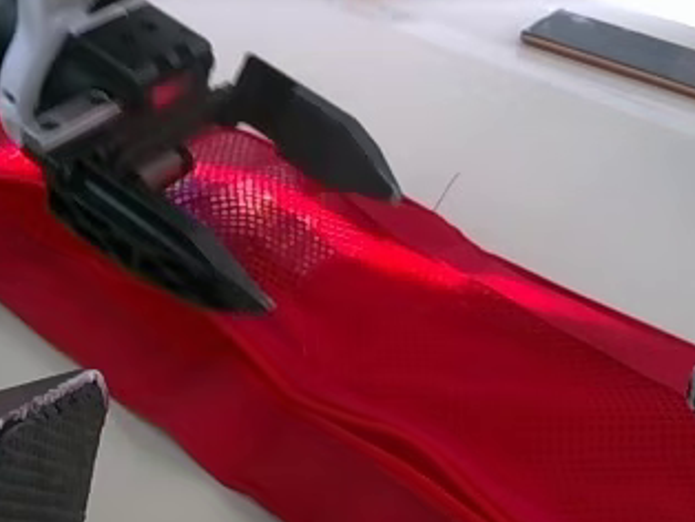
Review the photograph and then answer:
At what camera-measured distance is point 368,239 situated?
377 mm

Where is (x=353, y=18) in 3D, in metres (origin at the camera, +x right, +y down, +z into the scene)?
(0.004, -0.176, 0.651)

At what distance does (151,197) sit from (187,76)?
47 millimetres

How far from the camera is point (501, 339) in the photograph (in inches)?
13.26

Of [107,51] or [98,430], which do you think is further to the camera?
[107,51]

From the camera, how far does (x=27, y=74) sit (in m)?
0.269

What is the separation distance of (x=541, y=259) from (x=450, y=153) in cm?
10.5

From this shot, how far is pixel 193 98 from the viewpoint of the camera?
29.5cm

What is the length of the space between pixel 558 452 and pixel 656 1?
0.684m

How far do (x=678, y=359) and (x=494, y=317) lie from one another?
0.073 metres

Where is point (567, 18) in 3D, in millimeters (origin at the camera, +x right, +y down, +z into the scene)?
(163, -178, 668)

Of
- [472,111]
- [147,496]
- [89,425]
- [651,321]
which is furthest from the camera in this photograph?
[472,111]

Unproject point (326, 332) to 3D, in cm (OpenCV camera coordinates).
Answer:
(-0.8, 2.8, 32.7)

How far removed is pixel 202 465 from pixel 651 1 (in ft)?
2.431

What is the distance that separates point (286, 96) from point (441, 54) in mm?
328

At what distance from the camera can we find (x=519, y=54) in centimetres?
62.1

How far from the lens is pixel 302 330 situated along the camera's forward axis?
1.071 feet

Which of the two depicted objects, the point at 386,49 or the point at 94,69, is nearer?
the point at 94,69

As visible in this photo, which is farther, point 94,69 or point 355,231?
point 355,231

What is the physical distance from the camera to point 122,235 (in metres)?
0.264

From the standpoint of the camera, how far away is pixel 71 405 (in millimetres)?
91

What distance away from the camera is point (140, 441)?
0.283m

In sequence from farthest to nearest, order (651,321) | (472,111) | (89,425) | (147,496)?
(472,111) > (651,321) > (147,496) > (89,425)
